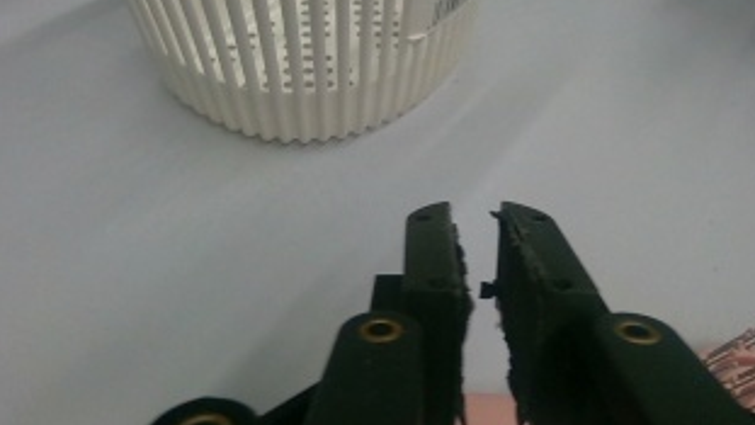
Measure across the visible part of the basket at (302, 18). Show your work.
Actual size ≈ 12.2 cm
Edges: (142, 32), (467, 32)
Size in the image = 467 - 142 = 325 px
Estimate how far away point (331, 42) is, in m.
0.172
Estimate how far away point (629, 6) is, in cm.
30.5
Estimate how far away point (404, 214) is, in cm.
20.2
